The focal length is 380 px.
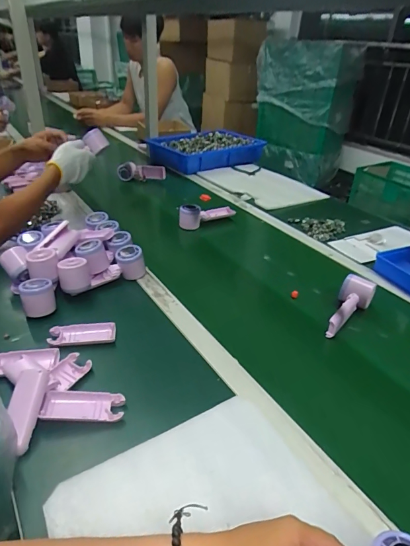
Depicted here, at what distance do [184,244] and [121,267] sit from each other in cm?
35.4

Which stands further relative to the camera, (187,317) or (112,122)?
(112,122)

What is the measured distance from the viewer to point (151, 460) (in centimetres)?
45.2

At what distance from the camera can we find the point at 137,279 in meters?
0.793

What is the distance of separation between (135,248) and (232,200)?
0.523 m

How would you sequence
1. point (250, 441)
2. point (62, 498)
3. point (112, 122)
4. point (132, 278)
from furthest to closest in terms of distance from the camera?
1. point (112, 122)
2. point (132, 278)
3. point (250, 441)
4. point (62, 498)

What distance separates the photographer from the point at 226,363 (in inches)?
23.42

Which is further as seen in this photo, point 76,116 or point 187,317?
point 76,116

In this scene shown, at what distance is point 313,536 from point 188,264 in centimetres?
88.4

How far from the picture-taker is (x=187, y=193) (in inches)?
50.79

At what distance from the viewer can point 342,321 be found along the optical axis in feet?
2.207

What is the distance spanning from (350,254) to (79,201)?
0.841 m

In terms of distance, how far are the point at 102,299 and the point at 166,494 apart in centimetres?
40.4

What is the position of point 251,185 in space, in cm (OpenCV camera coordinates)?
(17.6, -33.0, 142.0)

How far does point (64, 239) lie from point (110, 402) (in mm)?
421

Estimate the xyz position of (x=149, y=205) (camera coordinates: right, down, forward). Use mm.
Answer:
(-205, -250, 1401)

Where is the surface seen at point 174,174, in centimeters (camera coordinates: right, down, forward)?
(-10.8, -35.2, 135.2)

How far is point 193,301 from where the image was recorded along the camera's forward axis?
1.215 meters

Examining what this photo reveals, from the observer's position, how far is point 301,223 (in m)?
1.072

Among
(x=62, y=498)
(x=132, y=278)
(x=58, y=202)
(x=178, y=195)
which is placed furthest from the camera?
(x=178, y=195)

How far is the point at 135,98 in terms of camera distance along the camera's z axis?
2.593 m

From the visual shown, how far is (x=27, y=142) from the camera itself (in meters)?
1.077
